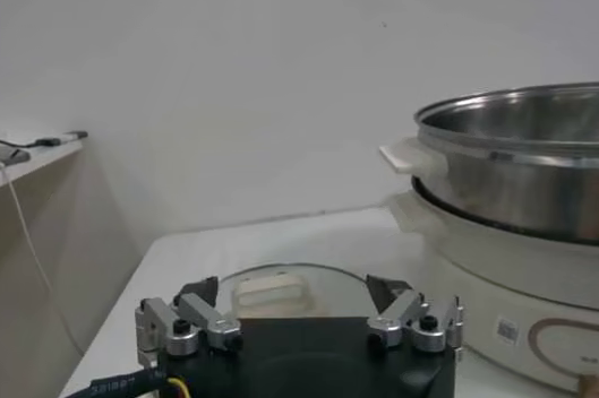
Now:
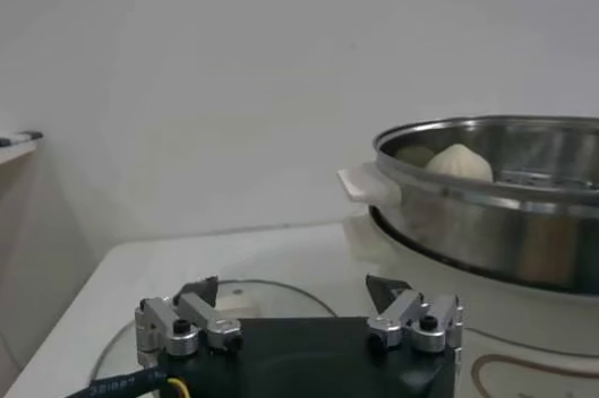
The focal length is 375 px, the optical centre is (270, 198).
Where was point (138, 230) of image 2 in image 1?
[180, 221]
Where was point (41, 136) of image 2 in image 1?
[86, 135]
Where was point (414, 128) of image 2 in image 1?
[455, 103]
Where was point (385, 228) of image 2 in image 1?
[432, 201]
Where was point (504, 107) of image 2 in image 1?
[546, 80]
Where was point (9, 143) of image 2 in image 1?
[59, 142]
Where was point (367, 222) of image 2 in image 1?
[412, 197]
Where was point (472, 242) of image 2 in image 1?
[525, 204]
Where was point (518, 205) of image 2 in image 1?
[572, 162]
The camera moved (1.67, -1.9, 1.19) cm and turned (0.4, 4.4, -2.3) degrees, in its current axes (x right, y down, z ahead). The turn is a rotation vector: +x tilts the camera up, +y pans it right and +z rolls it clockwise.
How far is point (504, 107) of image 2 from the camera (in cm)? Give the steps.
In image 1: (546, 80)
Lens distortion: small
With the camera's turn undone = (546, 80) rotated by (-0.4, -4.4, 2.3) degrees = (508, 99)
Shift in y = 99 - 107 = -8 px, too small to triangulate
Estimated depth ≈ 67.3 cm
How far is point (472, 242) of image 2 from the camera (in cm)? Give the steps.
In image 1: (525, 204)
Lens distortion: small
With the camera's turn undone = (525, 204) rotated by (-0.4, -4.4, 2.3) degrees = (484, 215)
Shift in y = 215 - 242 = -27 px
Pixels from centre = 215 - 198 = 17 px
Depth = (focal length · move down - pixels from centre · move ahead) / shift = (375 · (-1.9) - 17 · 1.19) / (-27) = (-712.5 - 20.23) / (-27) = -732.73 / (-27) = 27.1 cm
